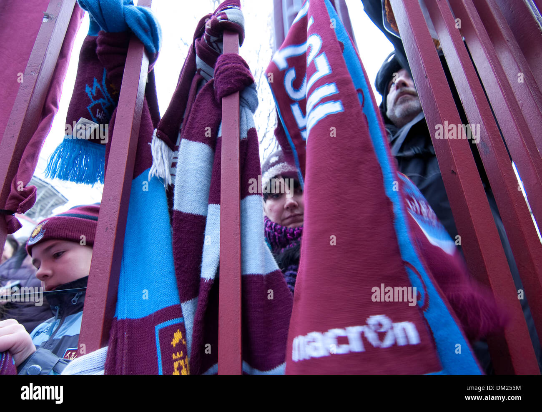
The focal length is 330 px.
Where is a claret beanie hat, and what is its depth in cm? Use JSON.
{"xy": [67, 227], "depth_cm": 86.4}
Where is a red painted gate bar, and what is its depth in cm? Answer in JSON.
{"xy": [229, 234], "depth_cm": 49.3}
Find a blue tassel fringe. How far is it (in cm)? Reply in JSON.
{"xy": [77, 162], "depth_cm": 65.3}
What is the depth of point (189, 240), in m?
0.54
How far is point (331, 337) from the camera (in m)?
0.38
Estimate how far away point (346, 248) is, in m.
0.40
